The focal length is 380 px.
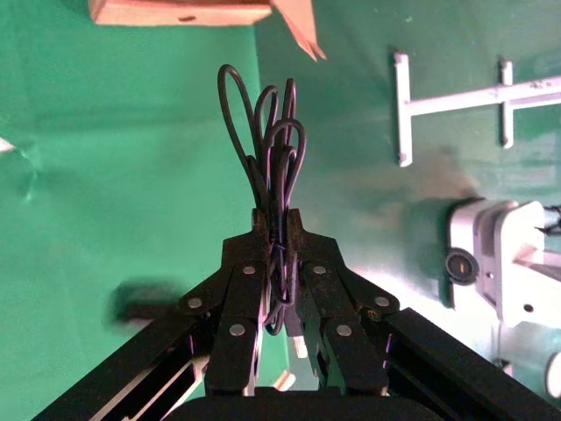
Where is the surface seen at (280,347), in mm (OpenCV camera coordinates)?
(-1, 189, 525)

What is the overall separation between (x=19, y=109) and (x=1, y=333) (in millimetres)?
205

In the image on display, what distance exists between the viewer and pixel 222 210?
0.450m

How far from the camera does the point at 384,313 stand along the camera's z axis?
3.93 inches

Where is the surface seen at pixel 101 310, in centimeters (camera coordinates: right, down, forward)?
(-18.4, 10.3, 37.7)

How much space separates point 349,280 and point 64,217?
330 millimetres

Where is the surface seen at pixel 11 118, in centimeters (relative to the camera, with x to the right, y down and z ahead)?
(-23.8, -8.1, 32.0)

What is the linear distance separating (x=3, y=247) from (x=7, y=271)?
2.2cm

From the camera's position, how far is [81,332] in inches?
14.49

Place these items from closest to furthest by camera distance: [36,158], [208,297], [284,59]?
[208,297], [36,158], [284,59]

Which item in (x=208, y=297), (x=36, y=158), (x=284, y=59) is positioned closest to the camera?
(x=208, y=297)

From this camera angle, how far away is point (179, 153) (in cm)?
41.4

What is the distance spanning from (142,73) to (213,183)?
14.0 cm

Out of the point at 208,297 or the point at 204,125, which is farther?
the point at 204,125

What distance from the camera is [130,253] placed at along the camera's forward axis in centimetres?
39.0

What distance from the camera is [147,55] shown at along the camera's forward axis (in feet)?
1.267

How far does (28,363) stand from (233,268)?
0.344m

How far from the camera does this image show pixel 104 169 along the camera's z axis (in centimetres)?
36.9

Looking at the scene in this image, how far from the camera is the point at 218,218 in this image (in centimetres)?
44.9

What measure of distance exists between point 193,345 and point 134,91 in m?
0.350

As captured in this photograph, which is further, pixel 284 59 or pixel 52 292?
pixel 284 59

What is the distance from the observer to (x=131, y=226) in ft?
1.276

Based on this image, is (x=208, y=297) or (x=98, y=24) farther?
(x=98, y=24)
